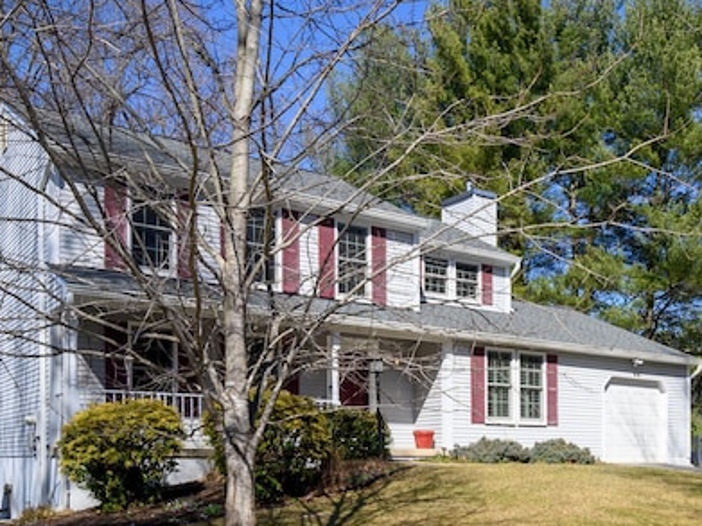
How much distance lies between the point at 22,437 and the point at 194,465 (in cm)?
318

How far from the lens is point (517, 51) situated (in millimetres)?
26115

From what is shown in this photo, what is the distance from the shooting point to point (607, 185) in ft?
82.5

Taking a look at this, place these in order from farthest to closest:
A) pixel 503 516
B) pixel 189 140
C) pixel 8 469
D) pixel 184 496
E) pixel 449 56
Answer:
1. pixel 449 56
2. pixel 8 469
3. pixel 184 496
4. pixel 503 516
5. pixel 189 140

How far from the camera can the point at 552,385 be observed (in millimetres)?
20995

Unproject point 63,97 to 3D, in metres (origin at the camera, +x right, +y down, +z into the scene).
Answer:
(-2.02, -1.17, 6.86)

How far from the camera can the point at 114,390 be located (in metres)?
14.9

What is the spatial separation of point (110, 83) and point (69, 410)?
901cm

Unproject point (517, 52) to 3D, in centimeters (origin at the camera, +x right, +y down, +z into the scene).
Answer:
(469, -590, 2604)

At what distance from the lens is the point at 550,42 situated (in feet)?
85.4

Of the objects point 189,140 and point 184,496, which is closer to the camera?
point 189,140

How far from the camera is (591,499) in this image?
41.5 ft

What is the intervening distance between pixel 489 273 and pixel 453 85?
6.11m

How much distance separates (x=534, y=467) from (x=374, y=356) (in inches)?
341

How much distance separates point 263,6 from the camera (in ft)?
25.3

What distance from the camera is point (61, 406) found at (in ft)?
49.0

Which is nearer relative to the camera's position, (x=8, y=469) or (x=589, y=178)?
(x=8, y=469)

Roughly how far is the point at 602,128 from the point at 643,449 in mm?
8792

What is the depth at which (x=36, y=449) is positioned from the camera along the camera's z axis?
1554 cm

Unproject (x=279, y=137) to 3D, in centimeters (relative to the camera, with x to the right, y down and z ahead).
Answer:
(-57, -101, 764)

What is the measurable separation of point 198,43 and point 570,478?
965 cm

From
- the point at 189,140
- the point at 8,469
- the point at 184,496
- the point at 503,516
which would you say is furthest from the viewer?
the point at 8,469

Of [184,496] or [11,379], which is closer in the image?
[184,496]
